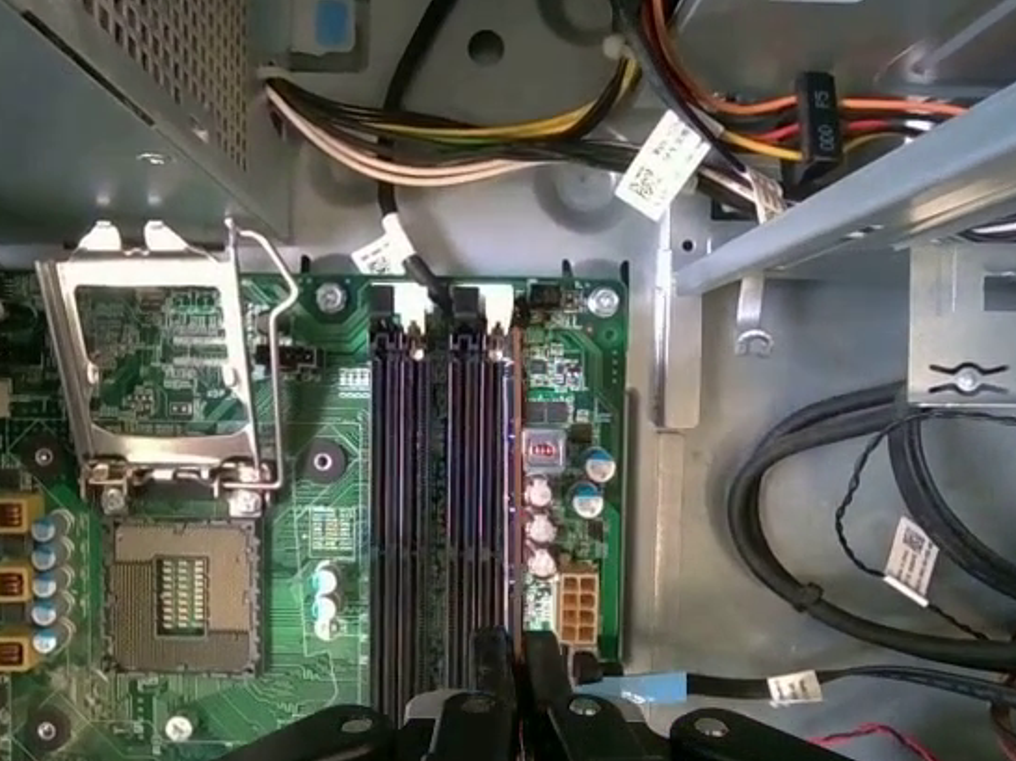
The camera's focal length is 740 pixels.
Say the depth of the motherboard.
19.6 centimeters
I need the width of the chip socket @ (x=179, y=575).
3.9 centimeters
